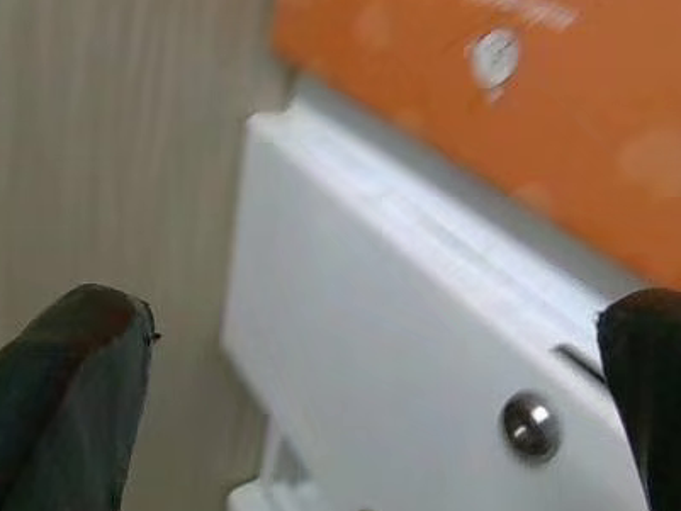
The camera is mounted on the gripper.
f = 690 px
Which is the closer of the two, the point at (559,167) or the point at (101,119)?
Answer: the point at (559,167)
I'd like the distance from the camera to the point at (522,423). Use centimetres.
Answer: approx. 17.4 cm
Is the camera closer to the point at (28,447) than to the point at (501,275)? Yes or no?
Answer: yes
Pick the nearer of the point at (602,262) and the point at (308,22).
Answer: the point at (602,262)
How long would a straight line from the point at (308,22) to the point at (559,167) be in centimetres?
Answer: approx. 11.4 cm
